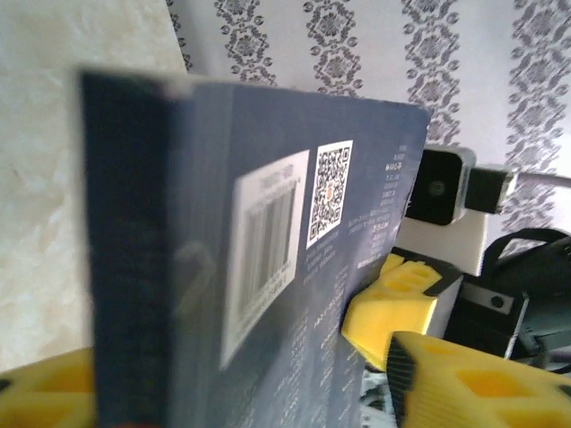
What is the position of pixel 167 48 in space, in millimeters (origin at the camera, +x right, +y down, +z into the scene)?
(-157, -222, 471)

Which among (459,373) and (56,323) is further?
(56,323)

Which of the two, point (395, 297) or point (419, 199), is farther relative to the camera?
point (419, 199)

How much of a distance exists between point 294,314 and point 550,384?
0.166 feet

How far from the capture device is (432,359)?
74 millimetres

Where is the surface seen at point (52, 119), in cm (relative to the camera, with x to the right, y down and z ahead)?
(-19.6, -8.0, 29.3)

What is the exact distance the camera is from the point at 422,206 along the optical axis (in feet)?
0.657

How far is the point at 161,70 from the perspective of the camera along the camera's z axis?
45.3cm

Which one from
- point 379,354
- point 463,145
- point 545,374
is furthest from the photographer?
point 463,145

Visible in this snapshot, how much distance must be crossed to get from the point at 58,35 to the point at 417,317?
0.362 metres

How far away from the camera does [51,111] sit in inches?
11.58

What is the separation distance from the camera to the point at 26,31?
0.916ft

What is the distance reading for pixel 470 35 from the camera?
483 millimetres

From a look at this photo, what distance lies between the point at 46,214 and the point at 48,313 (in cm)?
7.8

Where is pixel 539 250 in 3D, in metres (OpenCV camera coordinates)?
(0.171, 0.025, 0.240)

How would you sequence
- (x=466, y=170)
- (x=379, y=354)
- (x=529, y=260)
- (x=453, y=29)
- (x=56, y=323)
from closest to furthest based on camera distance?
(x=379, y=354)
(x=466, y=170)
(x=529, y=260)
(x=56, y=323)
(x=453, y=29)

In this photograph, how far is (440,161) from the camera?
0.189 metres

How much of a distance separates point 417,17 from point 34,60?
1.508ft

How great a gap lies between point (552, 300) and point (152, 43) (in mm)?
478

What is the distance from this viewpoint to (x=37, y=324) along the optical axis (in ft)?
0.866

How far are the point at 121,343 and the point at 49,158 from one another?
0.303m

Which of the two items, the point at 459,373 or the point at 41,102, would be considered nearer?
the point at 459,373

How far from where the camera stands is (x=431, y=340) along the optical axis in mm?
84
